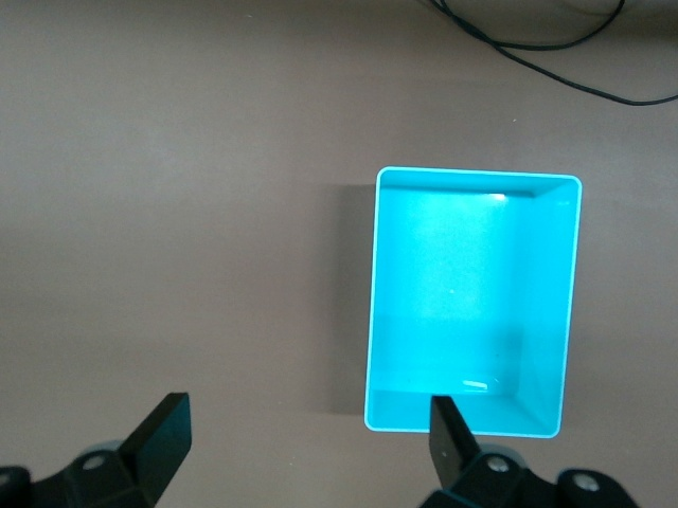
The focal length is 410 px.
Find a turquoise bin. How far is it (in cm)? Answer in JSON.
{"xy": [477, 246], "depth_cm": 58.2}
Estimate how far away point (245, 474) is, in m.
0.614
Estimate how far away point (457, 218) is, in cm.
57.9
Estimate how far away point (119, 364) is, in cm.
60.3
